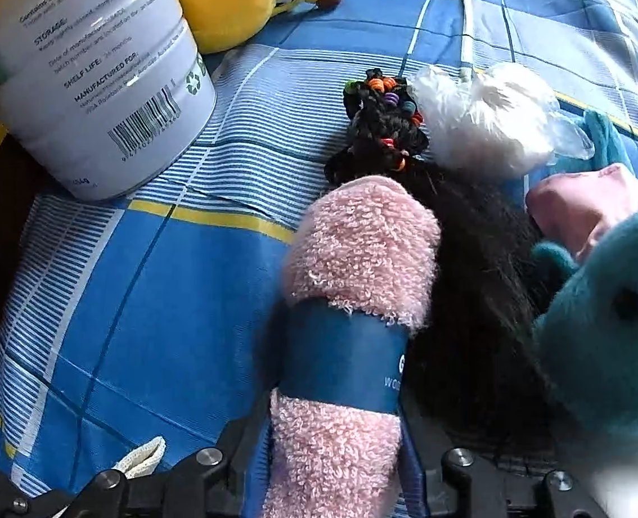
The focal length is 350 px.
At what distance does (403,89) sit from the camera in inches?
5.89

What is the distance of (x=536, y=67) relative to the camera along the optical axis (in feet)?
0.63

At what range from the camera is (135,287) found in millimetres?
151

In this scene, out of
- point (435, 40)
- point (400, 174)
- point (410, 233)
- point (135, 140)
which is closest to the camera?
point (410, 233)

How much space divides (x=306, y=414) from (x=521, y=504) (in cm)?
6.0

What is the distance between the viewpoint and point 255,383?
12.3 centimetres

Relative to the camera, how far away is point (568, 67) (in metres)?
0.19

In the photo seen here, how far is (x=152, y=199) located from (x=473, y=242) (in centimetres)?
16.1

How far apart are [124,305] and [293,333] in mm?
99

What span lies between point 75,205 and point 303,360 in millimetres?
196

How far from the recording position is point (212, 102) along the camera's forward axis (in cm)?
19.9

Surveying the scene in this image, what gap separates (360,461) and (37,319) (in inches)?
7.54

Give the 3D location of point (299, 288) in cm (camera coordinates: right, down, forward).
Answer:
(-0.6, 0.9, 10.2)

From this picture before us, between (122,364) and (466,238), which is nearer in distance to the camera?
(466,238)

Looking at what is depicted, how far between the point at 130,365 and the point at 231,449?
0.08 metres

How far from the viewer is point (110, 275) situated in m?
0.16

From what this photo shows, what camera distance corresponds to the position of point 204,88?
18.7 centimetres

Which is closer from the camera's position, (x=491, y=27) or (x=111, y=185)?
(x=111, y=185)

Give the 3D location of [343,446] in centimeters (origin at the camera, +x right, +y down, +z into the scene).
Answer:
(0.6, 4.6, 7.7)

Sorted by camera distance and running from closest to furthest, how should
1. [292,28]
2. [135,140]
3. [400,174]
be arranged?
1. [400,174]
2. [135,140]
3. [292,28]

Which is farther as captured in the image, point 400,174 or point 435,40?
point 435,40

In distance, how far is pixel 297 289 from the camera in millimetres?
102

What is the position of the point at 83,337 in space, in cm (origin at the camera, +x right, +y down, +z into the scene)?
(-12.0, 3.6, 14.2)
